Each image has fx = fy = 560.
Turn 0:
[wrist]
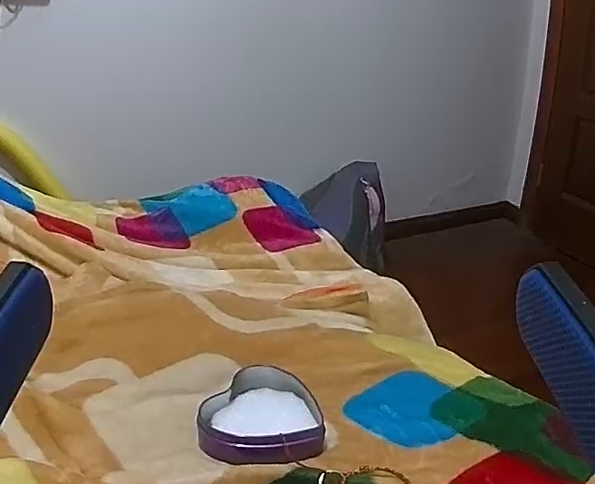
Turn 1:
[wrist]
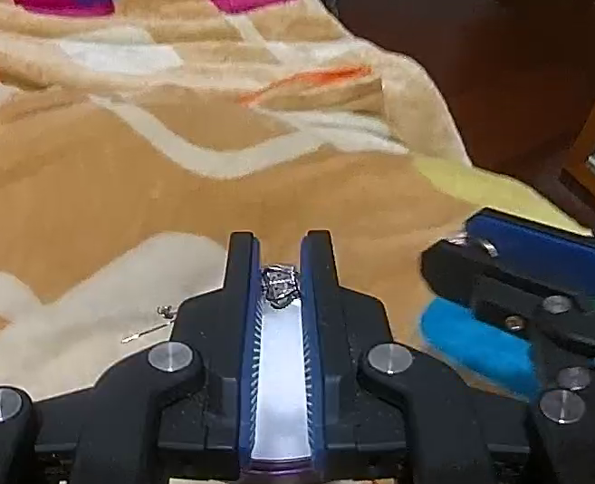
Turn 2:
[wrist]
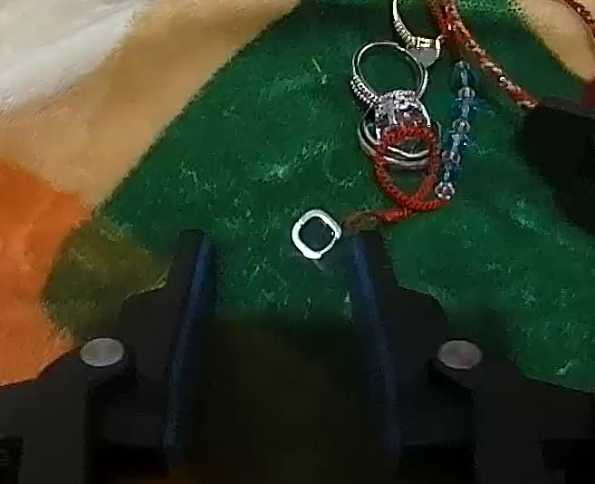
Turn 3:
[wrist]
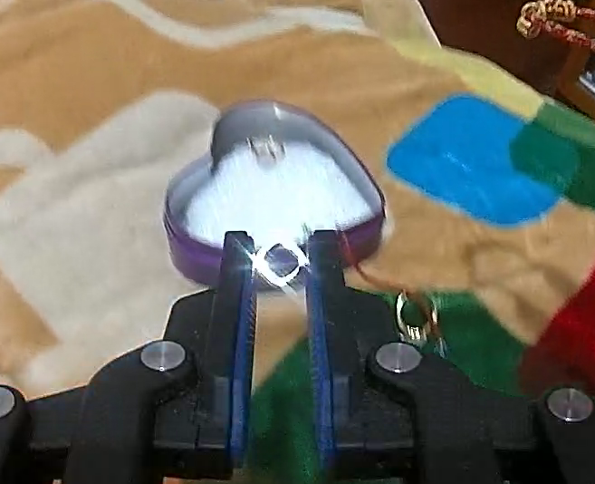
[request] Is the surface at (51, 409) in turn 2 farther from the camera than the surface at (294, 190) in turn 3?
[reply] No.
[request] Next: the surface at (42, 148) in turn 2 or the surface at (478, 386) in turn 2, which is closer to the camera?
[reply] The surface at (478, 386) in turn 2.
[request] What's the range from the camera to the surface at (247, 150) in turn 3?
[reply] Approximately 0.29 m.
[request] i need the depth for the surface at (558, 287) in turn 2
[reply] Approximately 0.12 m.
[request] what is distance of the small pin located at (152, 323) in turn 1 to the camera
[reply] Approximately 0.27 m.
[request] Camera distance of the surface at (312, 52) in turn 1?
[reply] Approximately 0.57 m.
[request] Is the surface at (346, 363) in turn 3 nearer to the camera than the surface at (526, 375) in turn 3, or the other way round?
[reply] The surface at (346, 363) in turn 3.
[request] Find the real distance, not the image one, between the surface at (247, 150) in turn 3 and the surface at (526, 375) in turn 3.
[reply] Approximately 0.18 m.
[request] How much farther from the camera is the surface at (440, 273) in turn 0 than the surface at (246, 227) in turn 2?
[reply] 1.84 m.
